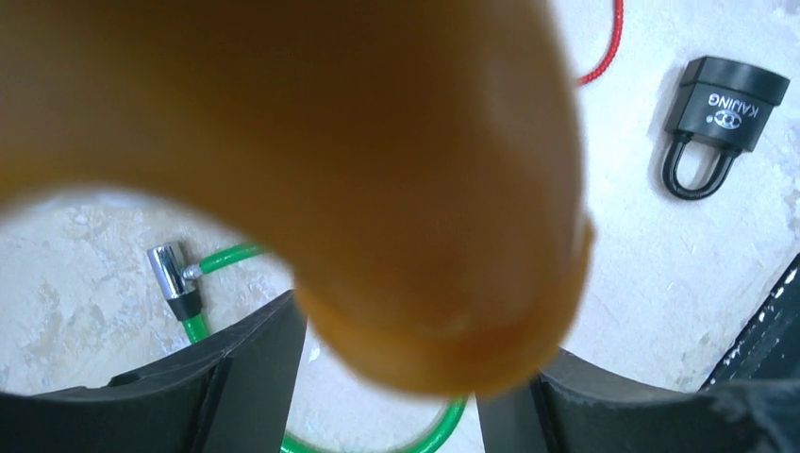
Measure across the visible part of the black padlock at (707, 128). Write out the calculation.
Physical span ≈ 5.5 cm
Edges: (670, 115), (755, 145)
Span in the image = √((755 − 670)² + (145 − 115)²) = 90 px
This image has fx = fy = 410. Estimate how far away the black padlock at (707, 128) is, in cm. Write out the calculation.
Depth = focal length × physical span / span in the image = 410 × 5.5 / 90 = 25.1 cm
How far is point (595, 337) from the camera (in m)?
0.302
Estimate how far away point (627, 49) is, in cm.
27.8
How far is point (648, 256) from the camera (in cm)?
29.3
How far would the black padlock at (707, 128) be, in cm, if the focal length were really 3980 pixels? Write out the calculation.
Depth = focal length × physical span / span in the image = 3980 × 5.5 / 90 = 243.2 cm
